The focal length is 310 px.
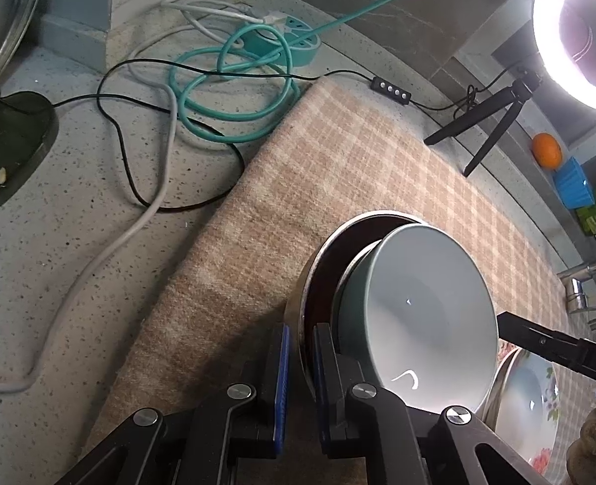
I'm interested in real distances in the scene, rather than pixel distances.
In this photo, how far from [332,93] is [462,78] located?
29.8 centimetres

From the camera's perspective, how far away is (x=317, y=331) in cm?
11.1

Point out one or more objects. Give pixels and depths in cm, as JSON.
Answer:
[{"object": "orange", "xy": [545, 149], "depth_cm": 41.7}, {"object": "pale blue-white bowl", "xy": [424, 309], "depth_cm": 14.3}, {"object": "steel bowl", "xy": [303, 300], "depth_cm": 12.7}]

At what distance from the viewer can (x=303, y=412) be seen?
7.15 inches

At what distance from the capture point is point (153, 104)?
10.12 inches

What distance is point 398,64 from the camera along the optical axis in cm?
41.3

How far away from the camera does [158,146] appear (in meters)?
0.244

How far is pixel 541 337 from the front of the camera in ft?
0.460

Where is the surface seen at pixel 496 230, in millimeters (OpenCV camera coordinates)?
(278, -19, 363)

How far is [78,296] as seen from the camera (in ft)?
0.574

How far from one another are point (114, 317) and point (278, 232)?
136 mm

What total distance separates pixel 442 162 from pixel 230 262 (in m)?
0.307

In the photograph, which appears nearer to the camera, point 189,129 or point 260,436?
point 260,436

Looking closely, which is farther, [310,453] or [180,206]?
[180,206]

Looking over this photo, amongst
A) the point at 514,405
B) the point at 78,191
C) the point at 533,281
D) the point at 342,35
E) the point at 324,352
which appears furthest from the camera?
the point at 342,35

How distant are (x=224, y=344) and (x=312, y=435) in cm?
8.7

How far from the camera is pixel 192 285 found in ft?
0.597

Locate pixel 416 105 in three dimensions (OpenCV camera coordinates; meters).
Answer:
(0.200, -0.235, 0.458)
